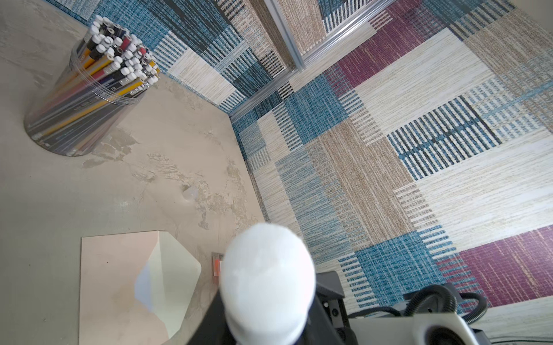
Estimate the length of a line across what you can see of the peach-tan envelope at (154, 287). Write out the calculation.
Real size ~ 17.6 cm
Edge pixels: (80, 287), (195, 287)
Apparent size = 195 - 80 = 115 px
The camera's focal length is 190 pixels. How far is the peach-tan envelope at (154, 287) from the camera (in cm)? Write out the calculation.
Distance = focal length * real size / apparent size = 190 * 17.6 / 115 = 29.1 cm
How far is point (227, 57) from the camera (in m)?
0.691
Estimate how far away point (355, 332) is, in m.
0.208
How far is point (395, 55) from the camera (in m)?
0.661
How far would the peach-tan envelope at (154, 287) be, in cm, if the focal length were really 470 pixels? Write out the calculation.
Distance = focal length * real size / apparent size = 470 * 17.6 / 115 = 71.9 cm
